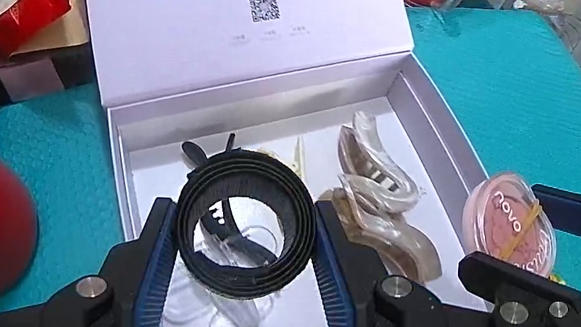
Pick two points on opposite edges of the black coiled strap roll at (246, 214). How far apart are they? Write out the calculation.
Physical size ≈ 4.3 cm
Edge pixels: (234, 298), (256, 152)
Apparent size = √((256 − 234)² + (298 − 152)²) = 148 px
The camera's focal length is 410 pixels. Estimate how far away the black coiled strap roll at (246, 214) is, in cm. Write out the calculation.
Depth = focal length × physical size / apparent size = 410 × 4.3 / 148 = 11.9 cm
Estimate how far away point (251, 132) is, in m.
0.294
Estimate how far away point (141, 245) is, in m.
0.094
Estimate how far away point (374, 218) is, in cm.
22.5
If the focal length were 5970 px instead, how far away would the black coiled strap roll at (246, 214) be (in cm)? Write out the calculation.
Depth = focal length × physical size / apparent size = 5970 × 4.3 / 148 = 173.5 cm
